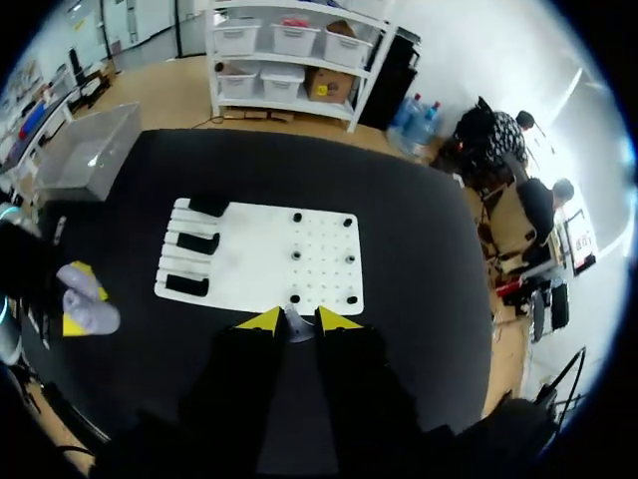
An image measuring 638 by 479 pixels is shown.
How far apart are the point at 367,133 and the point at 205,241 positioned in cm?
180.6

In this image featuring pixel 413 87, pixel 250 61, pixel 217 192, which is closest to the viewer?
pixel 217 192

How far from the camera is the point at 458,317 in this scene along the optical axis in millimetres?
307

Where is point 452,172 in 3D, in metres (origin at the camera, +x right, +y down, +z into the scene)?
(1.326, -0.555, 1.534)

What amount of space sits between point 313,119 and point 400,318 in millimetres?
1720

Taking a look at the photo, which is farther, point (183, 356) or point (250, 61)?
point (250, 61)

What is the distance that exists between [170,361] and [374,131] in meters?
2.038

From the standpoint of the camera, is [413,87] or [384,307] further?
[413,87]

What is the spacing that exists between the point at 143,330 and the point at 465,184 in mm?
2454

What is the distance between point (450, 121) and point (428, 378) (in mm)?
2465

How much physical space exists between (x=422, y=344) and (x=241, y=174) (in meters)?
0.423

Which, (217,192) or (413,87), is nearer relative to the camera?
(217,192)

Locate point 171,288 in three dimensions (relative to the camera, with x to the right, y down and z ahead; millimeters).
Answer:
(-169, 70, 219)

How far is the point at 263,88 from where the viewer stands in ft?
4.492

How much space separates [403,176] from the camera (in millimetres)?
421

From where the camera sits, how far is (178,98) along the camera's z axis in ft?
4.943

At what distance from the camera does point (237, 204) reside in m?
0.309

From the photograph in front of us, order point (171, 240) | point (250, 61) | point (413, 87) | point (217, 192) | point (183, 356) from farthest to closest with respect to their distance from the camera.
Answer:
point (413, 87) > point (250, 61) > point (217, 192) > point (171, 240) > point (183, 356)

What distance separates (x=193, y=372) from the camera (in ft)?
0.671

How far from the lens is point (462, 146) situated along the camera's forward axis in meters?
1.427

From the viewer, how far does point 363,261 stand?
0.317m

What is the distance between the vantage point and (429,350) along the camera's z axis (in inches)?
10.75

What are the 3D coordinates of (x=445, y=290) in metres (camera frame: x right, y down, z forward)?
(0.261, 0.110, 0.326)
